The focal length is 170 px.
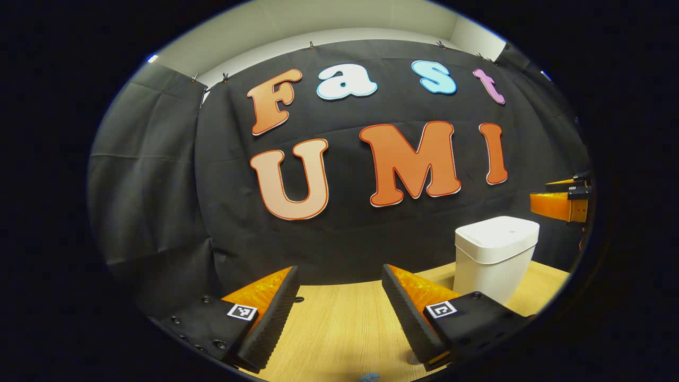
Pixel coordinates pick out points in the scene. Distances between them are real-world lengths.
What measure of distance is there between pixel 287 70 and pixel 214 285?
1.01 meters

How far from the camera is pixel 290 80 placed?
1.609 feet

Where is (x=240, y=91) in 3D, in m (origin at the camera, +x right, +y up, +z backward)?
(-0.408, 0.477, -0.483)

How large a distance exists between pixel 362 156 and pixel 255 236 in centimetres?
48.6

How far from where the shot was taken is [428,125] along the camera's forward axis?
472mm

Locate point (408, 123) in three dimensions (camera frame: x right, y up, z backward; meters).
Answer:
(0.225, 0.263, -0.479)

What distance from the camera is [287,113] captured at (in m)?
0.50

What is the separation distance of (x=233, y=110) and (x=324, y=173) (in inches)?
18.50

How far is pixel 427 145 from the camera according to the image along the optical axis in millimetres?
483

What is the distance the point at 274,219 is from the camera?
0.55 m

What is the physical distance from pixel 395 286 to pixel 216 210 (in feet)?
2.00

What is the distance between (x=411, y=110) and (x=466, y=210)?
0.44 metres

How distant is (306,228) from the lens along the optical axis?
54.9 centimetres

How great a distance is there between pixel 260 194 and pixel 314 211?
209mm

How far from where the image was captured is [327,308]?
422mm

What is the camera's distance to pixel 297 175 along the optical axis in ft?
1.75

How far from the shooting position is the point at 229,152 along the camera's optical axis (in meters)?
0.50

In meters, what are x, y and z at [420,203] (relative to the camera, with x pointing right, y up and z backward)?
(0.271, -0.038, -0.522)
